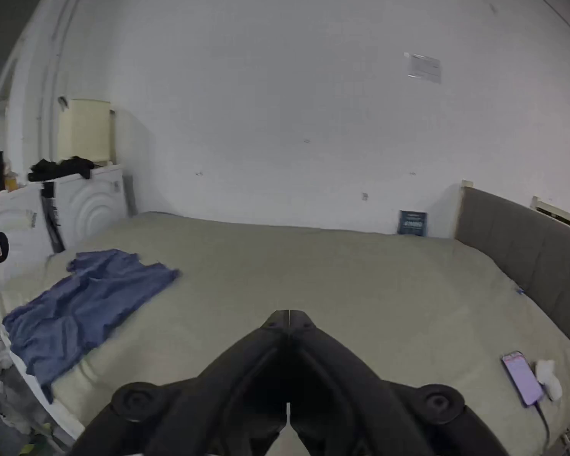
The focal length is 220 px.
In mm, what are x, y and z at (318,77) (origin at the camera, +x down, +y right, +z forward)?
(-805, 173, 971)

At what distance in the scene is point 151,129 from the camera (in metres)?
1.209

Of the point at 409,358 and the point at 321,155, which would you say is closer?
the point at 409,358

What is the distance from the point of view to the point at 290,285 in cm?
66.1

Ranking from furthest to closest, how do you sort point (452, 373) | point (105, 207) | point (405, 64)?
point (105, 207), point (405, 64), point (452, 373)

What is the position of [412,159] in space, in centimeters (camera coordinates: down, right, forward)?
(-37.4, 70.4, 103.0)

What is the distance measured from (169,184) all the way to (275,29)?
3.864 feet

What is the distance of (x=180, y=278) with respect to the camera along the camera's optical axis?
25.52 inches

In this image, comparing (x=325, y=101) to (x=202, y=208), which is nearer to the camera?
(x=325, y=101)

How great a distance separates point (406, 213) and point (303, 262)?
740 millimetres

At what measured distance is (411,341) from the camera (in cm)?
41.9

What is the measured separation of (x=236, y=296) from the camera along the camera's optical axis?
593 millimetres

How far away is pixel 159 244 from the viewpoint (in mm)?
871

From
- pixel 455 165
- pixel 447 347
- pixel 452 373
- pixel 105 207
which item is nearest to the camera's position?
pixel 452 373

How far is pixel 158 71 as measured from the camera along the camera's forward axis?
3.473 ft

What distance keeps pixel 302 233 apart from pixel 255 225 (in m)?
0.260

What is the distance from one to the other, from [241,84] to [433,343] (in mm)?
1409

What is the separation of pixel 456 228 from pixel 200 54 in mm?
1867

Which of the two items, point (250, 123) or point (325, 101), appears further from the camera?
point (250, 123)

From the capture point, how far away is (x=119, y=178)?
3.886ft

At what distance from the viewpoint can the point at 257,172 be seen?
1195mm

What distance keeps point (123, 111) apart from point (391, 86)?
1.832 meters

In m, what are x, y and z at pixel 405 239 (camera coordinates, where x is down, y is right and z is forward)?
(0.063, 0.622, 1.020)
